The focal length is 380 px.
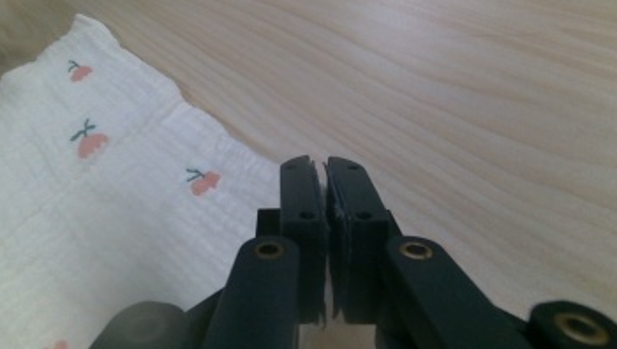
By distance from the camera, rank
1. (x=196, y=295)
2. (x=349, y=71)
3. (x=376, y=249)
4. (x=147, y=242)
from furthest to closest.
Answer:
(x=349, y=71), (x=147, y=242), (x=196, y=295), (x=376, y=249)

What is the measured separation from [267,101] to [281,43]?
44 mm

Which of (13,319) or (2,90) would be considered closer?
(13,319)

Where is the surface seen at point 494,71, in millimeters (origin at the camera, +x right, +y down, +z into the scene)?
(83, -46, 175)

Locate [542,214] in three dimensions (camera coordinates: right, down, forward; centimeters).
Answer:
(8.1, 1.4, 13.7)

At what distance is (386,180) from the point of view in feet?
0.51

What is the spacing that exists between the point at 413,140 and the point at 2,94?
0.27m

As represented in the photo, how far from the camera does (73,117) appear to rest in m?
0.21

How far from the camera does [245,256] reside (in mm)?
67

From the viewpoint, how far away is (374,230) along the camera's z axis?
7.7 centimetres

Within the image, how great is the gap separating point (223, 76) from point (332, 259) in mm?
152

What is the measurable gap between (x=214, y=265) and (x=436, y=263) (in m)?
0.10

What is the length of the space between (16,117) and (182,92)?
0.372 ft

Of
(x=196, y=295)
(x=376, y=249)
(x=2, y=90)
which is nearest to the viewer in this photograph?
(x=376, y=249)

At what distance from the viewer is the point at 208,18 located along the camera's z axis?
9.52 inches

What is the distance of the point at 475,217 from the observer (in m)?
0.14

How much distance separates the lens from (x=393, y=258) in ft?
0.22

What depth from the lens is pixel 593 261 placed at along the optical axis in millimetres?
127

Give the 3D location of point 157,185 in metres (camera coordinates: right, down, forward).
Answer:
(-0.070, 0.005, 0.175)

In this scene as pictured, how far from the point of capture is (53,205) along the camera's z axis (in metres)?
0.18

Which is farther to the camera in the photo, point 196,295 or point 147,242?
point 147,242

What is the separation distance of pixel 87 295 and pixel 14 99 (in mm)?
166
